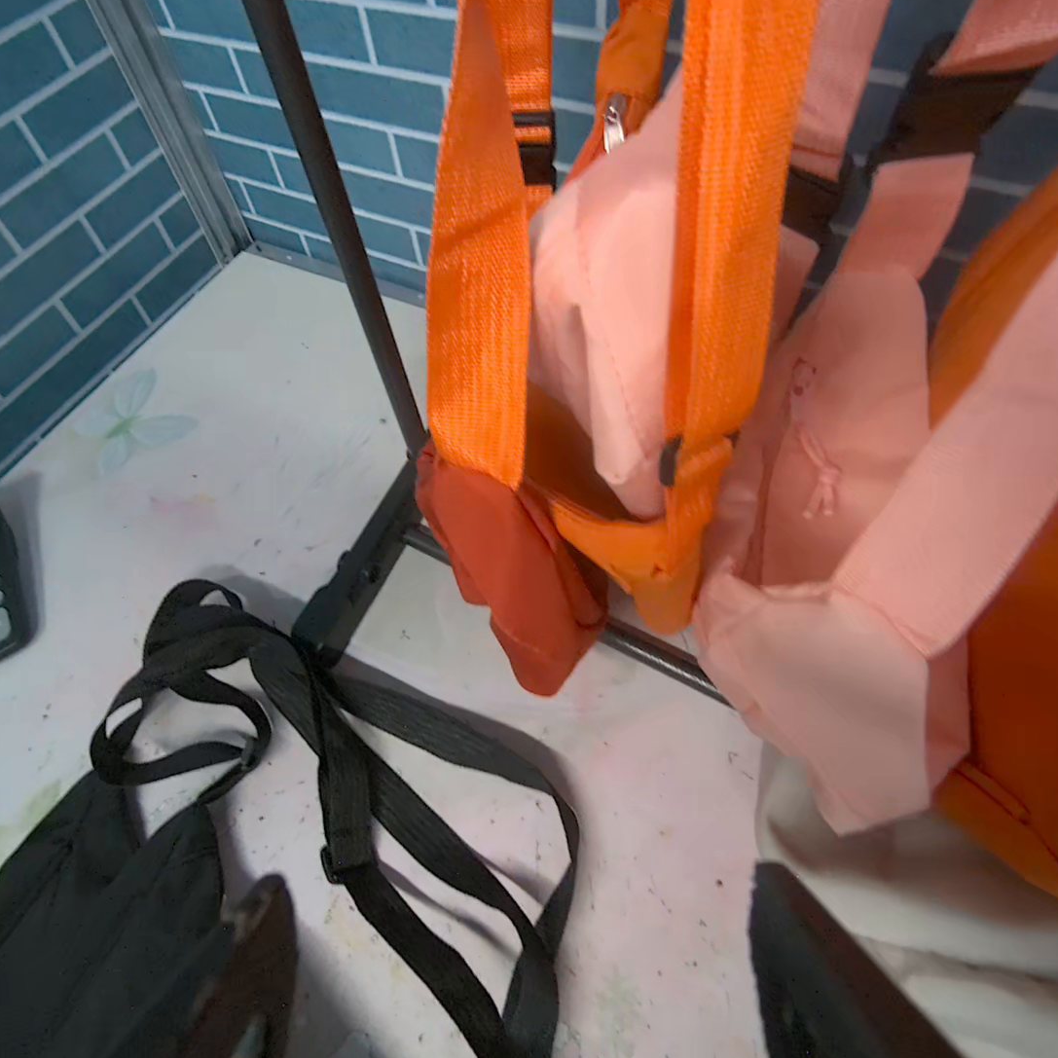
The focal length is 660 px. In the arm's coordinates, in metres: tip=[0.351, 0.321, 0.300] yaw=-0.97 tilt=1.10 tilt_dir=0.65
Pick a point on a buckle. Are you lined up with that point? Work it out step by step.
Buckle: at (946, 112)
Where the gripper would land if it went straight down: (563, 996)
Gap right in the image ≈ 0.162 m
Gap up in the image ≈ 0.243 m
Image right, in the arm's axes = (cos(yaw), sin(yaw)) = (cos(-0.97), sin(-0.97)) = (0.565, -0.825)
Image up, in the arm's axes = (-sin(yaw), cos(yaw)) = (0.825, 0.565)
Move = gap right × image right + gap up × image up = 0.162 × (0.565, -0.825) + 0.243 × (0.825, 0.565) = (0.292, 0.004) m
Goal = tip + move = (0.351, 0.321) + (0.292, 0.004) = (0.643, 0.325) m
Distance to move = √(0.292² + 0.004²) = 0.292 m
Lined up (within 0.02 m)? 0.292 ≥ 0.02, so no
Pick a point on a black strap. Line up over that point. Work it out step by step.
Black strap: at (200, 638)
Where the gripper would land if it went straight down: (563, 996)
Gap right in the image ≈ -0.203 m
Gap up in the image ≈ 0.158 m
Image right, in the arm's axes = (cos(yaw), sin(yaw)) = (cos(-0.97), sin(-0.97)) = (0.565, -0.825)
Image up, in the arm's axes = (-sin(yaw), cos(yaw)) = (0.825, 0.565)
Move = gap right × image right + gap up × image up = -0.203 × (0.565, -0.825) + 0.158 × (0.825, 0.565) = (0.016, 0.257) m
Goal = tip + move = (0.351, 0.321) + (0.016, 0.257) = (0.367, 0.578) m
Distance to move = √(0.016² + 0.257²) = 0.257 m
Lined up already (within 0.02 m)? 0.257 ≥ 0.02, so no
